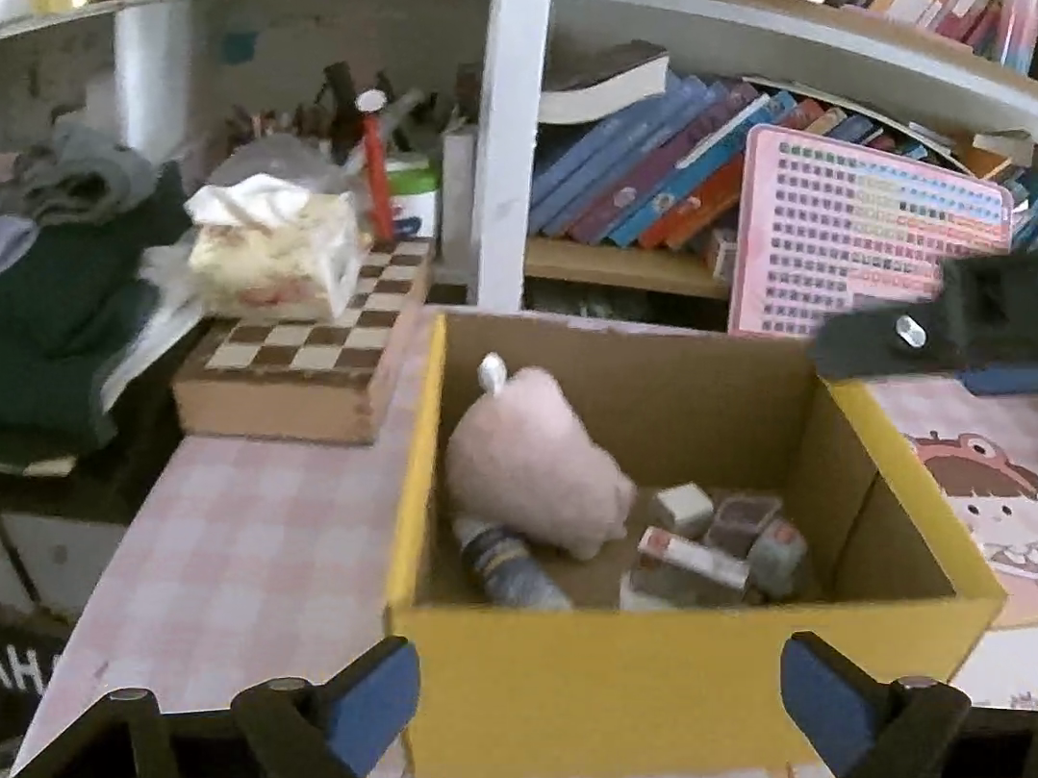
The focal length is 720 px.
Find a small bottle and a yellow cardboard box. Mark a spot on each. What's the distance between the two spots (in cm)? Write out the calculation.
Small bottle: at (495, 554), depth ≈ 36.3 cm
Yellow cardboard box: at (587, 692), depth ≈ 25.4 cm
Offset across the image ≈ 6.2 cm
Depth offset = 36.3 - 25.4 = 10.9 cm
Distance = √(offset across the image² + depth offset²) = √(6.2² + 10.9²) = 12.5 cm
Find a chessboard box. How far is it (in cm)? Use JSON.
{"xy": [255, 380], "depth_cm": 43.3}
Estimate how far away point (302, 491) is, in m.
0.423
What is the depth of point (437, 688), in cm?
24.3
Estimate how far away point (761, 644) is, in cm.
24.7
